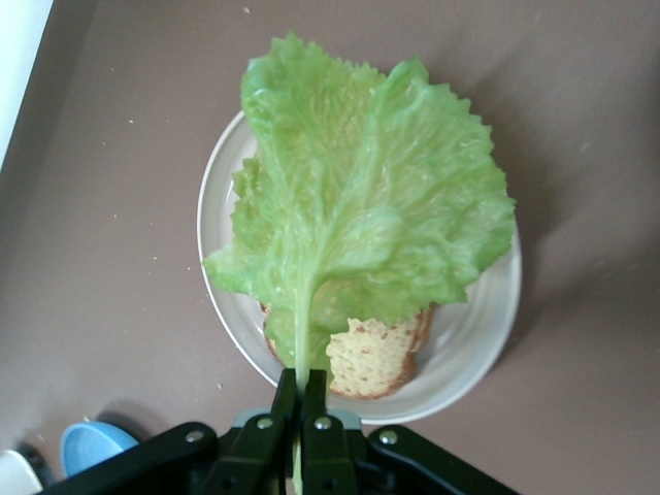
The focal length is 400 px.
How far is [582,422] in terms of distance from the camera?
7.84 inches

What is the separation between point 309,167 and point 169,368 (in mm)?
293

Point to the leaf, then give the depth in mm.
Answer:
[361,217], 151 mm

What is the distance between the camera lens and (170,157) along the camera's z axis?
0.304 meters

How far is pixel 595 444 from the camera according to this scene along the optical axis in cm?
19.8

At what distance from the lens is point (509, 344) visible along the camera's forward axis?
209 mm

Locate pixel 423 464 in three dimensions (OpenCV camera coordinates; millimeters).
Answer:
(22, 53, 98)

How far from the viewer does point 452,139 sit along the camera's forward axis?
0.142 metres

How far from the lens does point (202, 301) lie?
32.3cm

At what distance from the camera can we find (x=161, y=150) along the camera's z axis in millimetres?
307

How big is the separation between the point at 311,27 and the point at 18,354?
1.900ft

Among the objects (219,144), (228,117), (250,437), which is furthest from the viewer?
(228,117)

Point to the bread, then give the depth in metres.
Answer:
(377,361), 0.219 metres

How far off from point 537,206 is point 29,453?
75.5 cm

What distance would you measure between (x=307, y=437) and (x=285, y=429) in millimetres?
12

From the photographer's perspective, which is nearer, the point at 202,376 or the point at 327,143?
the point at 327,143

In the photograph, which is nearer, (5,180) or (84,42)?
(84,42)

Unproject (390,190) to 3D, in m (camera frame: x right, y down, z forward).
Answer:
(0.021, -0.022, 0.148)

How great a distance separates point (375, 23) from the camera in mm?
206
